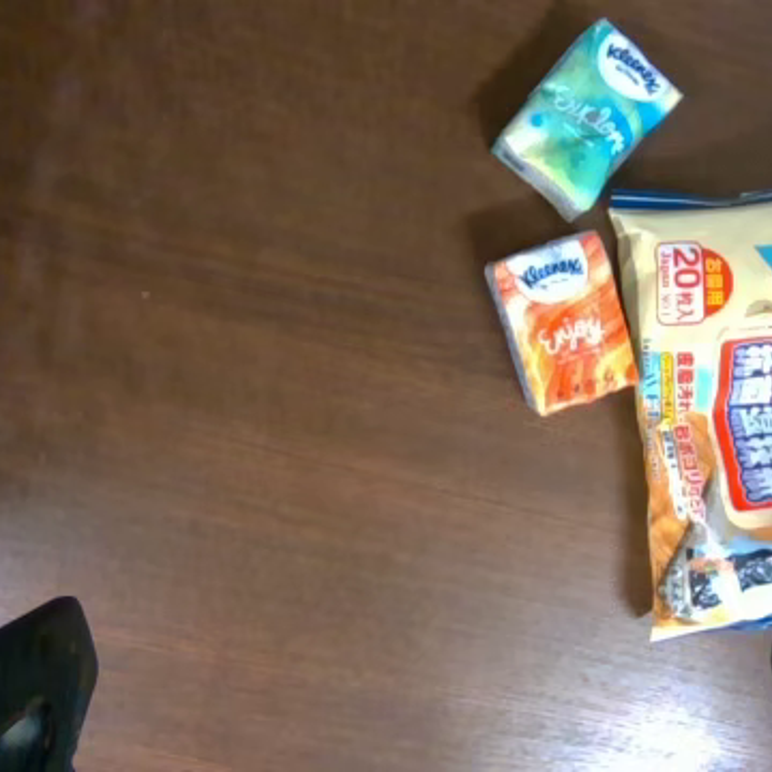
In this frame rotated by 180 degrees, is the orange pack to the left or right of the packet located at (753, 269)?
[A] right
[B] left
[A]
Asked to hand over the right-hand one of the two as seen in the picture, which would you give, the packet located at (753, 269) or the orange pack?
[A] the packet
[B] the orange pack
[A]
